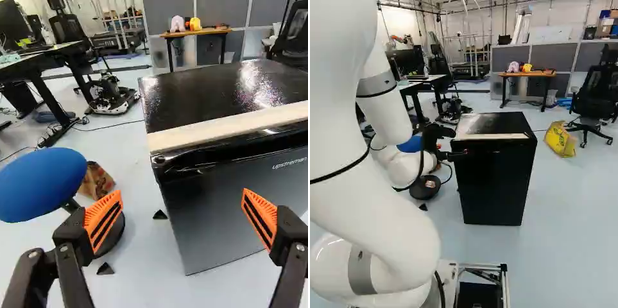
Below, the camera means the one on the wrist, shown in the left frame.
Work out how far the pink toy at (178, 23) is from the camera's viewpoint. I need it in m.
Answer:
About 2.214 m.
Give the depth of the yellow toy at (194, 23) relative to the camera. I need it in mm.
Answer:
About 2149 mm.
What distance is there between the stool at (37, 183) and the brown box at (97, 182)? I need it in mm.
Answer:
About 542 mm.
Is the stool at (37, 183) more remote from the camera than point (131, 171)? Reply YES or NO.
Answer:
NO.
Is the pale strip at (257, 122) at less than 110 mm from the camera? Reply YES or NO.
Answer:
NO.
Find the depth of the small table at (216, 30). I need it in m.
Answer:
About 2.115 m.
